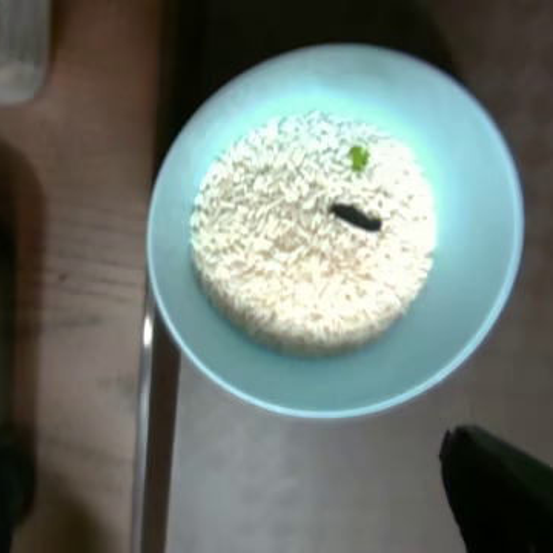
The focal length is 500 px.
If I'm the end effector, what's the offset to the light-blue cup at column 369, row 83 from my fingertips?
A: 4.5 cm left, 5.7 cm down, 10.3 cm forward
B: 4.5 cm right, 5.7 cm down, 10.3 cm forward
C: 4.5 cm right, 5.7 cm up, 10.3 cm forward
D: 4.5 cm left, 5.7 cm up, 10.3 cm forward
C

